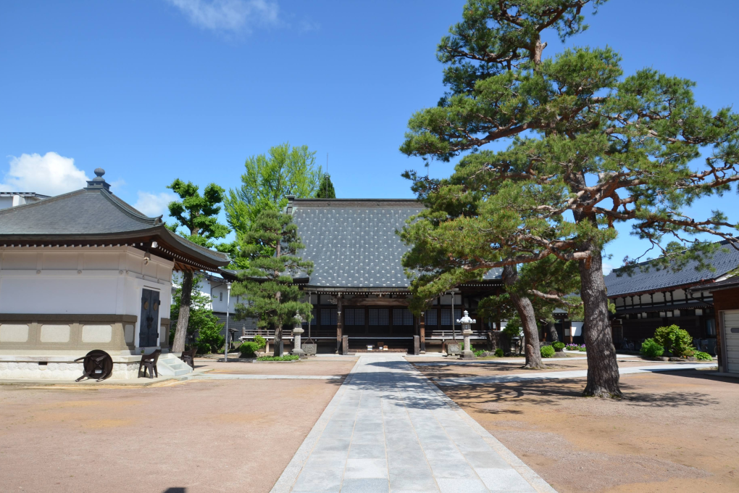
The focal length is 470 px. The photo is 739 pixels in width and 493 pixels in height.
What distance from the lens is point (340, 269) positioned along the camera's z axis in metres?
28.3

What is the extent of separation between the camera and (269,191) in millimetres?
35562

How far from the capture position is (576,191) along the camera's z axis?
437 inches

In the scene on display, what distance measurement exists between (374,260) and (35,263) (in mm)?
18145

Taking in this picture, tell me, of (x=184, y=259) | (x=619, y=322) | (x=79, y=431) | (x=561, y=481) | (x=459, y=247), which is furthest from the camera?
(x=619, y=322)

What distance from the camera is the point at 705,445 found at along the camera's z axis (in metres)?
6.56

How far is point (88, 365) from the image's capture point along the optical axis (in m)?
13.3

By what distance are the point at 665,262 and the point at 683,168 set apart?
331 cm

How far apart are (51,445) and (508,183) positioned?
336 inches

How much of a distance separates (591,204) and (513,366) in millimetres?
10135

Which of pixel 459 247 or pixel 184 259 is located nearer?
pixel 459 247

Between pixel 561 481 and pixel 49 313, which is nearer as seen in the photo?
pixel 561 481

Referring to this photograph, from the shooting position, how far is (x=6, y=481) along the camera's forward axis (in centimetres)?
497

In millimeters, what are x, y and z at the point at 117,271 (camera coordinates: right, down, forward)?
(-7456, 738, 13992)

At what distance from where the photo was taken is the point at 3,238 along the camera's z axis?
1325 centimetres

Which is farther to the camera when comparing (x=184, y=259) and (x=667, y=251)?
(x=184, y=259)

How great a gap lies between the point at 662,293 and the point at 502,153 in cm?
2376

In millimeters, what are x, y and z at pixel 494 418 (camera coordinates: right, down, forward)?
(2230, 3070, 8453)

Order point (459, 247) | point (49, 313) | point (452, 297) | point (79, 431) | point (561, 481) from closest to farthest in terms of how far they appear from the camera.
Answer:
point (561, 481) → point (79, 431) → point (459, 247) → point (49, 313) → point (452, 297)

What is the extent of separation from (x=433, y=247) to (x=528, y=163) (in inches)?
112

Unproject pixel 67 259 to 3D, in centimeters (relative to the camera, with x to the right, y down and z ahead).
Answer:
(-907, 38, 1420)

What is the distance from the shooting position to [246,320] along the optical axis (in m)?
33.2

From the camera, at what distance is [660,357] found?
22297 millimetres
